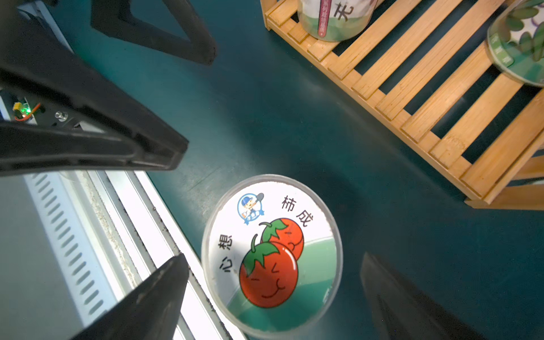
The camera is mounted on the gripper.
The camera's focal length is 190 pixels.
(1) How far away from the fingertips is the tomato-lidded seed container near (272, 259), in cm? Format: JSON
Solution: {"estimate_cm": 1.3}
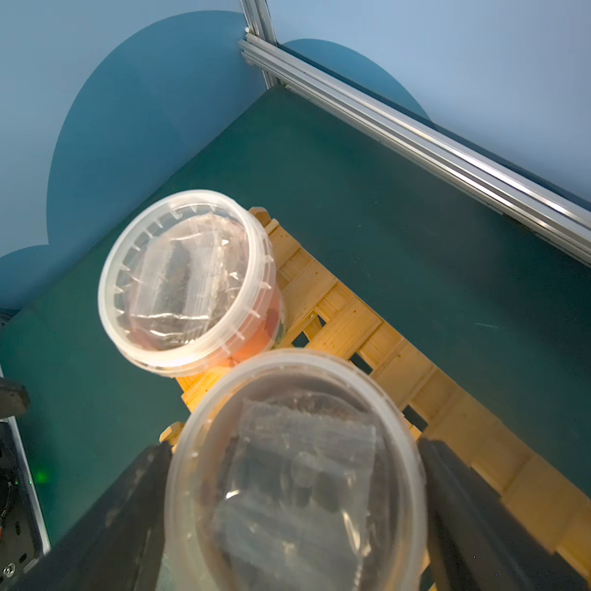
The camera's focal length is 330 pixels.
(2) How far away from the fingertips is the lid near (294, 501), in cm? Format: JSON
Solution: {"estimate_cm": 1.0}
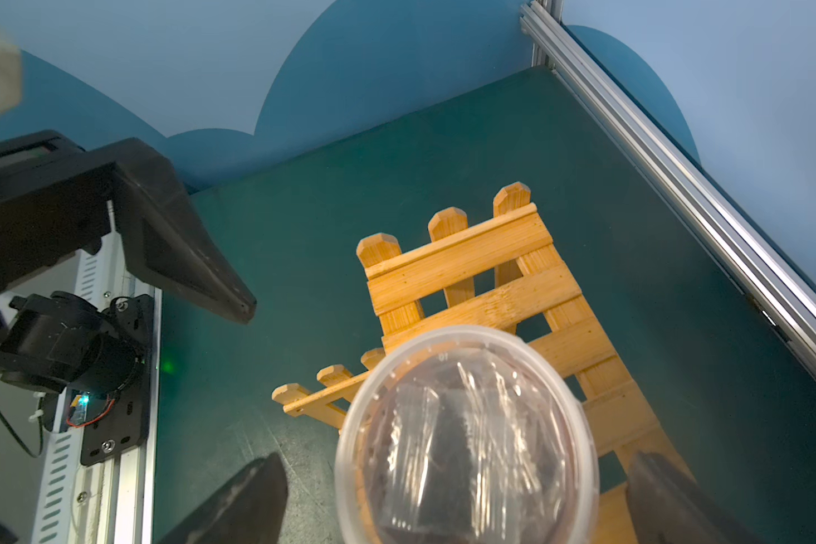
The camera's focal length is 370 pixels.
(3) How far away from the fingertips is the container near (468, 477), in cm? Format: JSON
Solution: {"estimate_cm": 0.4}
